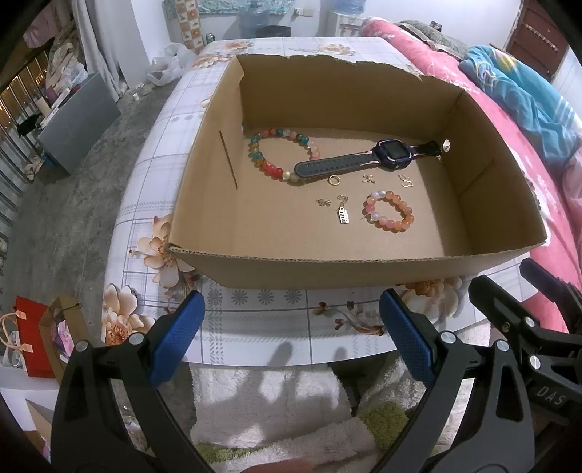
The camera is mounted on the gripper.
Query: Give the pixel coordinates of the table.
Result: (254, 320)
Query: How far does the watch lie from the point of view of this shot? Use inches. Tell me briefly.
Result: Depth: 10.0 in.
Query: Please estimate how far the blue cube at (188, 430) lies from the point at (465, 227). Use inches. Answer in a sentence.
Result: I can't answer that: there isn't a blue cube in the photo.
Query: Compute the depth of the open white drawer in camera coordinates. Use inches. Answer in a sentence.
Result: I can't see the open white drawer here.
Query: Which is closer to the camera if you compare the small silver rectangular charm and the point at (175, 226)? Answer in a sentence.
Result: It's the point at (175, 226).
